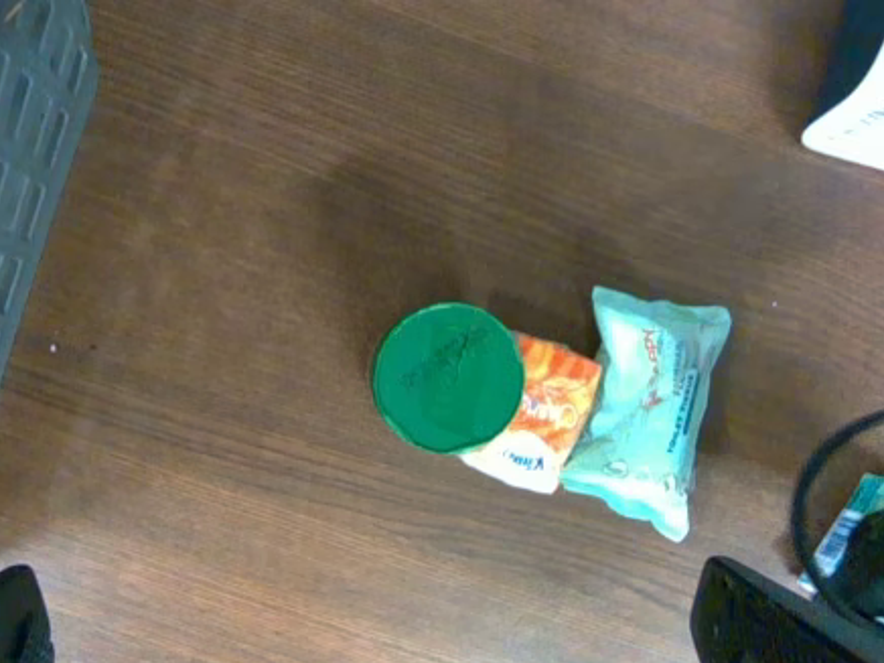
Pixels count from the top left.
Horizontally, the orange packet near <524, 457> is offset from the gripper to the right.
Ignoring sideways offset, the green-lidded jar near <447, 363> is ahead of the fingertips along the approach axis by 19 centimeters.
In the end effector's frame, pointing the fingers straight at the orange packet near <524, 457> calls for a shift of 8 centimeters to the right and 12 centimeters down.
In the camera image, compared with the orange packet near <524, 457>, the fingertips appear lower.
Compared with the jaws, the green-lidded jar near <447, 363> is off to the right.
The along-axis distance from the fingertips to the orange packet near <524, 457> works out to 21 centimeters.
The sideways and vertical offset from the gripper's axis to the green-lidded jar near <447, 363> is 3 centimeters to the right and 5 centimeters down.
